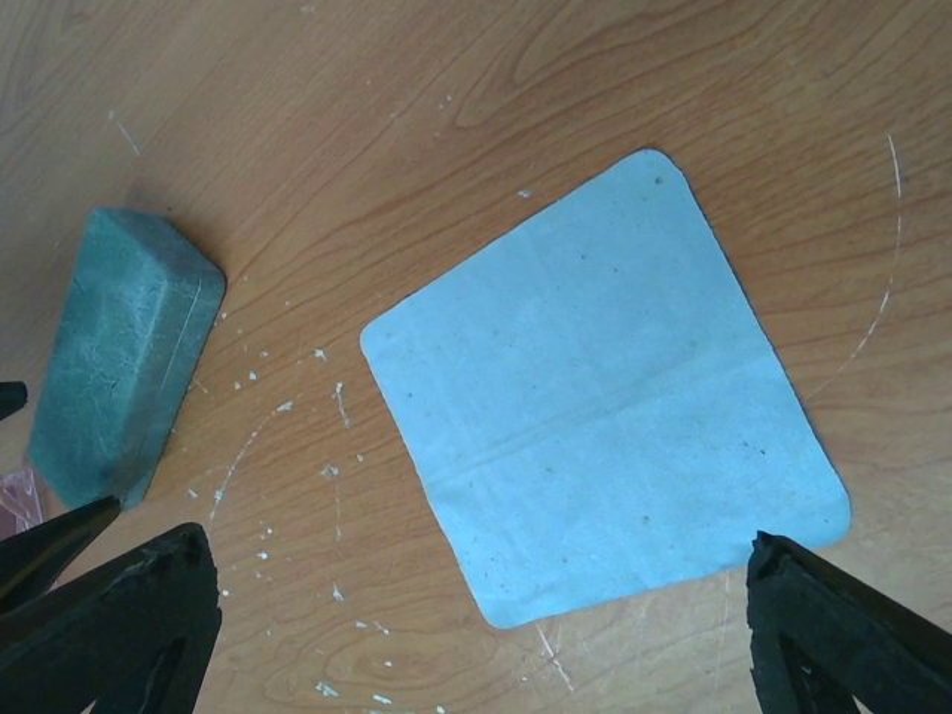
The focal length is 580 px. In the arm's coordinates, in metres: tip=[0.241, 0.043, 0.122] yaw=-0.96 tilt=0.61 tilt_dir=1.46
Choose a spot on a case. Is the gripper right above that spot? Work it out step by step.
Case: pixel (121, 357)
Spot straight below the gripper: (644, 419)
Gap right in the image ≈ -0.232 m
Gap up in the image ≈ 0.017 m
Image right, in the arm's axes = (cos(yaw), sin(yaw)) = (cos(-0.96), sin(-0.96)) = (0.574, -0.819)
Image up, in the arm's axes = (-sin(yaw), cos(yaw)) = (0.819, 0.574)
Move = gap right × image right + gap up × image up = -0.232 × (0.574, -0.819) + 0.017 × (0.819, 0.574) = (-0.119, 0.200) m
Target = tip + move = (0.241, 0.043) + (-0.119, 0.200) = (0.122, 0.243) m
Length of the move = √((-0.119)² + 0.200²) = 0.233 m
Lined up (within 0.02 m)? 0.233 ≥ 0.02, so no
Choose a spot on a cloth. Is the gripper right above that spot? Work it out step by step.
Cloth: pixel (594, 402)
Spot straight below the gripper: (644, 419)
Gap right in the image ≈ -0.017 m
Gap up in the image ≈ 0.005 m
Image right, in the arm's axes = (cos(yaw), sin(yaw)) = (cos(-0.96), sin(-0.96)) = (0.574, -0.819)
Image up, in the arm's axes = (-sin(yaw), cos(yaw)) = (0.819, 0.574)
Move = gap right × image right + gap up × image up = -0.017 × (0.574, -0.819) + 0.005 × (0.819, 0.574) = (-0.006, 0.017) m
Target = tip + move = (0.241, 0.043) + (-0.006, 0.017) = (0.235, 0.060) m
Length of the move = √((-0.006)² + 0.017²) = 0.018 m
Lined up (within 0.02 m)? 0.018 < 0.02, so yes
